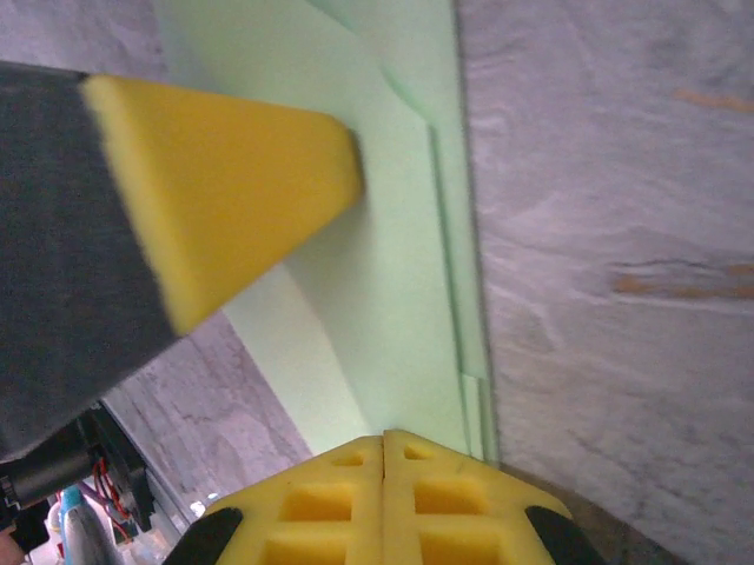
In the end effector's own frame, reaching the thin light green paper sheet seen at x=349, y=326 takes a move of 1 cm to the left, 2 cm up and 2 cm forward.
